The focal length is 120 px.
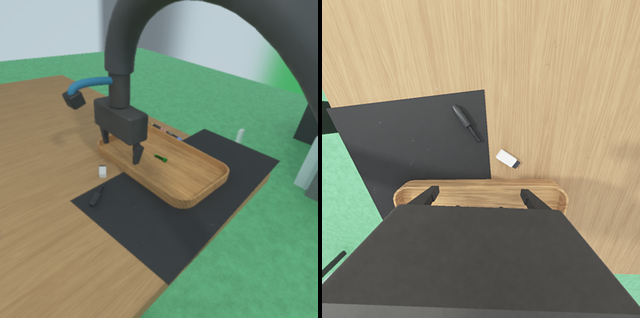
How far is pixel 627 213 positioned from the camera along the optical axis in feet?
0.76

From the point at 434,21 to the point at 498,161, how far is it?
0.21 m

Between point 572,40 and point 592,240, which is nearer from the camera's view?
point 572,40

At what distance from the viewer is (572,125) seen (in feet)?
0.59

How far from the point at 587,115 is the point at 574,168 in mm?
87

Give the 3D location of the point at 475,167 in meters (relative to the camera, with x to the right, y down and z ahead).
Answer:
(-0.010, 0.016, 0.214)

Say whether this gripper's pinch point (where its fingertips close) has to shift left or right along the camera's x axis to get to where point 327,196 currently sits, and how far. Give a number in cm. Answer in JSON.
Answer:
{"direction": "left", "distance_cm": 184.6}

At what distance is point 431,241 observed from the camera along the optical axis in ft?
0.20

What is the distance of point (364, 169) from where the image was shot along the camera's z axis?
0.23 m

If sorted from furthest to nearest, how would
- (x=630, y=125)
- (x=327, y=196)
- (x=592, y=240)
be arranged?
(x=327, y=196), (x=592, y=240), (x=630, y=125)

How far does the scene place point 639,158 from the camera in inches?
7.63

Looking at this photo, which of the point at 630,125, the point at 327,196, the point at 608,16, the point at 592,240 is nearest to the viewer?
the point at 608,16

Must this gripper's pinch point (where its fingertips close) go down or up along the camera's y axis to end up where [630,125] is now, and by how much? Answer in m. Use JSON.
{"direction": "up", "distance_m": 0.089}

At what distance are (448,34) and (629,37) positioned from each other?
0.728ft

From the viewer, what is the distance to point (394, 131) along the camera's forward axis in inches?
7.80

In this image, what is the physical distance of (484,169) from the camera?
21.4cm

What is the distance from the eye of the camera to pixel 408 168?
0.726 ft

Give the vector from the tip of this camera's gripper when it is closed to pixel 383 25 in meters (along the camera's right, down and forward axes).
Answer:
(-0.124, -0.210, 0.006)

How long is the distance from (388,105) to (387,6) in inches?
4.53

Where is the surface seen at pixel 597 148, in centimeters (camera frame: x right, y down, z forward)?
(19.0, -1.7, 19.1)

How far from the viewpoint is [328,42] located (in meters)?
0.16

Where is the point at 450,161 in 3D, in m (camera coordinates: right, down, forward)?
(-0.055, 0.006, 0.212)

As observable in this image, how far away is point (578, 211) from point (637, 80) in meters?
0.23

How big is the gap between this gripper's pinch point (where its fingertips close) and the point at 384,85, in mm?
208

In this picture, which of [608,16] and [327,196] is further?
[327,196]

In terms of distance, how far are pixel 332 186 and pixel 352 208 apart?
0.33m

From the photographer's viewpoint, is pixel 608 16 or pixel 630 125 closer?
pixel 608 16
